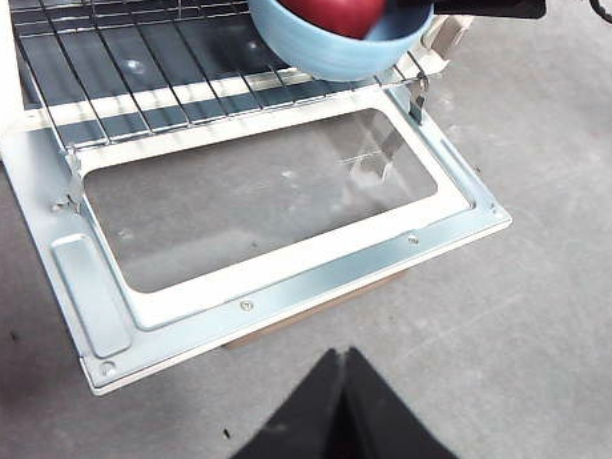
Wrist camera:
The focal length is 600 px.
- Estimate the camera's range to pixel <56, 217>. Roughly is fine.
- Looks like 0.34 m.
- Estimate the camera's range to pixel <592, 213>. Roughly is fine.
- Looks like 0.52 m.
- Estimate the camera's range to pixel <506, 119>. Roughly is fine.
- Looks like 0.56 m.
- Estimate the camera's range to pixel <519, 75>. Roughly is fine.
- Looks like 0.61 m.
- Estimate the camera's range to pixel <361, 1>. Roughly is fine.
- Looks like 0.36 m.
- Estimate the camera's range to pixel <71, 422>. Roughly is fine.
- Looks like 0.32 m.
